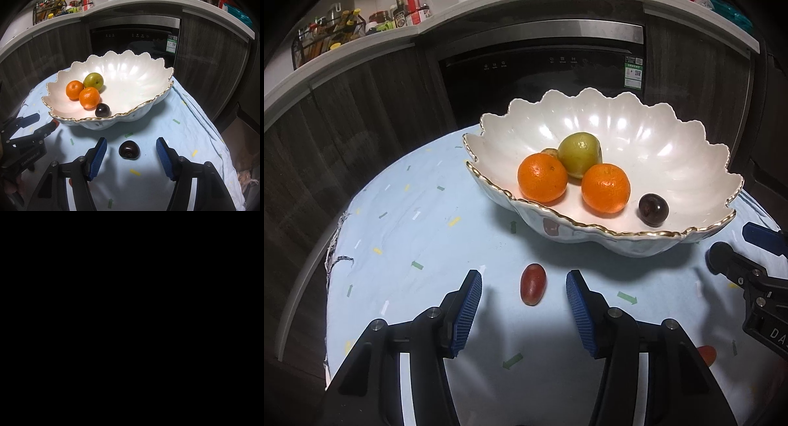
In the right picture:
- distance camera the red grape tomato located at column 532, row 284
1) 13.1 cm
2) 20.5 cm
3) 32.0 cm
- 1
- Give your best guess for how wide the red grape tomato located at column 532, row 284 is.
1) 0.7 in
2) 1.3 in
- 1
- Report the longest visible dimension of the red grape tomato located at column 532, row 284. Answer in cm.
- 3.0 cm
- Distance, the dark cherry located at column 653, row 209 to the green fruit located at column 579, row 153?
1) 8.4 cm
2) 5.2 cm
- 1
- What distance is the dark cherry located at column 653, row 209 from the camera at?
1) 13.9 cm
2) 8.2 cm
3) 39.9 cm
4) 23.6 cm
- 1
